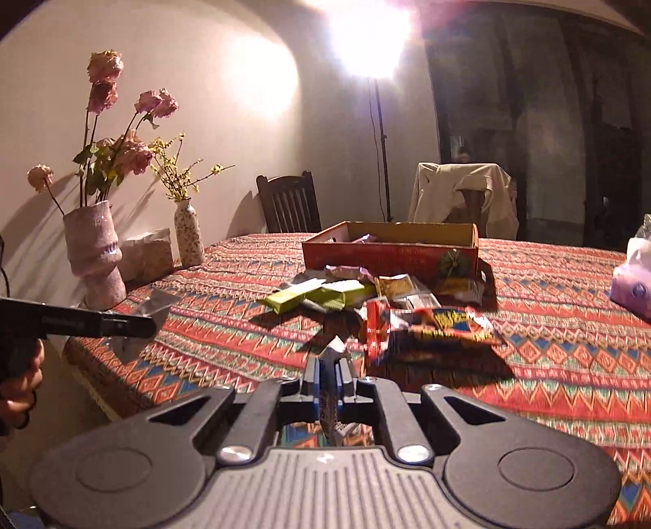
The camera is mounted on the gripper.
- Please estimate how far point (416, 198) lies from the small container located at (147, 252).
Options: 30.2 inches | 49.7 inches | 81.7 inches | 18.3 inches
- 49.7 inches
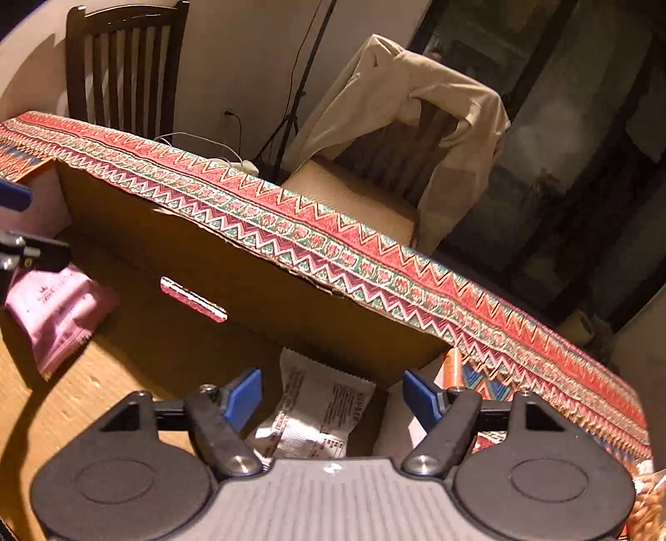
- Please estimate how far point (523, 275) lies from the crinkled white-and-silver printed snack wrapper located at (321, 416).
Options: 53.5 inches | 79.3 inches | 36.1 inches
- 79.3 inches
